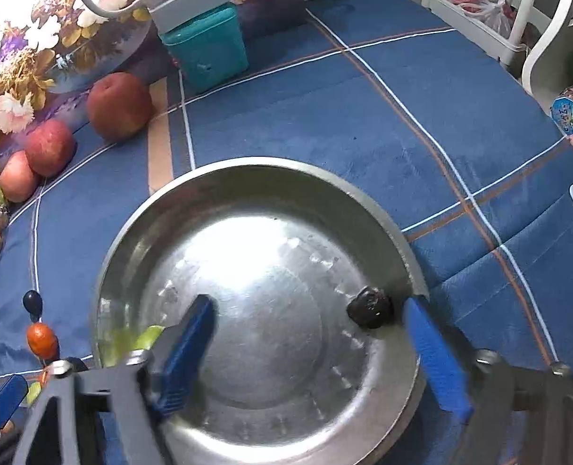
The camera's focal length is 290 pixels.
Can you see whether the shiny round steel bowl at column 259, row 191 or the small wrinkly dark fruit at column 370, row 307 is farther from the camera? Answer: shiny round steel bowl
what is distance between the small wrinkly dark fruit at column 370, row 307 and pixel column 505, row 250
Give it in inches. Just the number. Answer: 4.9
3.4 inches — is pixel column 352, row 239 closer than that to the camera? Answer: No
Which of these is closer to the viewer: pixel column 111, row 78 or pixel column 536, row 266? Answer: pixel column 536, row 266
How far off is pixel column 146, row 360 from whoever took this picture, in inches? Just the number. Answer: 2.9
